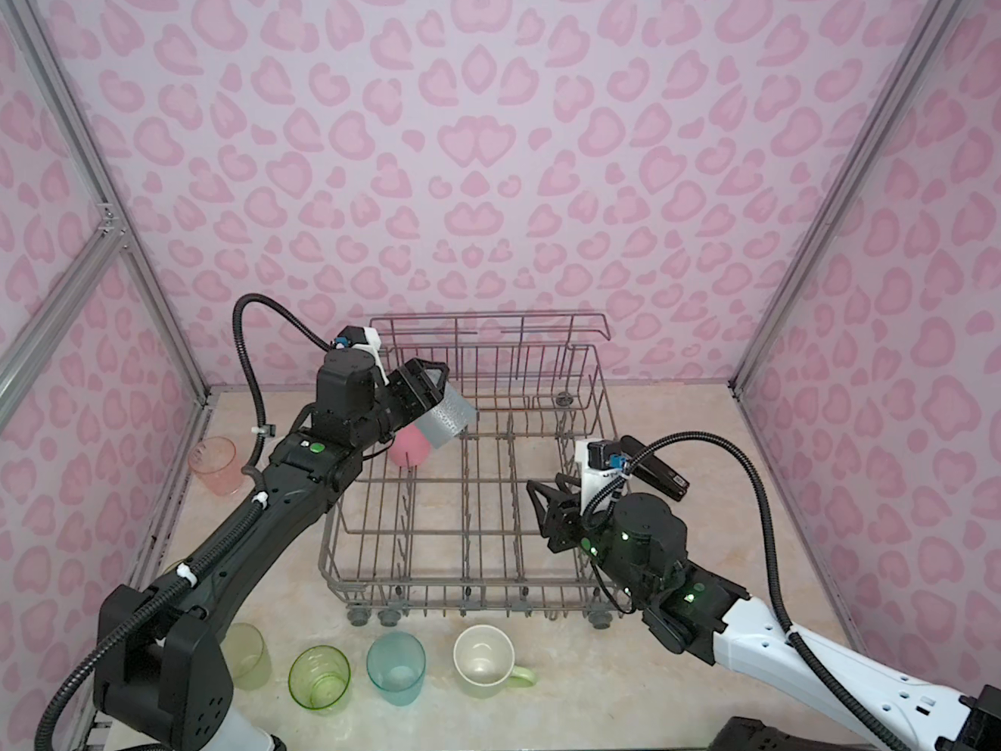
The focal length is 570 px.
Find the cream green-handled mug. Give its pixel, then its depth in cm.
(484, 665), 84.4 cm
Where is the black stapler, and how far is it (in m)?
(663, 473), 1.037 m
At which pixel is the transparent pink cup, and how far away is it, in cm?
(227, 473), 103.0 cm
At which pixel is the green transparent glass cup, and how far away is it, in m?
(319, 678), 0.842 m
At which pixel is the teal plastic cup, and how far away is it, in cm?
(396, 664), 85.3 cm
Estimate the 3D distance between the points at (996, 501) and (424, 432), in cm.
73.4
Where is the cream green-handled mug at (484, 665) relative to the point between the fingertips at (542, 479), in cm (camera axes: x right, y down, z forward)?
-7.3, 28.2, 7.0
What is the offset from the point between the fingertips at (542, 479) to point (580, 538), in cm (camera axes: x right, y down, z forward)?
2.9, 6.3, -9.6
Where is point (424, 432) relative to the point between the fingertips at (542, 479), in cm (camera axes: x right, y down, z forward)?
-16.2, -6.4, 1.4
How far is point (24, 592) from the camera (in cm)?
76.8
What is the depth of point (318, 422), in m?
0.63
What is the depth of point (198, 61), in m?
0.80
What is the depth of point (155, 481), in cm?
110.7
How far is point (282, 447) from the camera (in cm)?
59.8
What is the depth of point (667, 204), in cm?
96.3
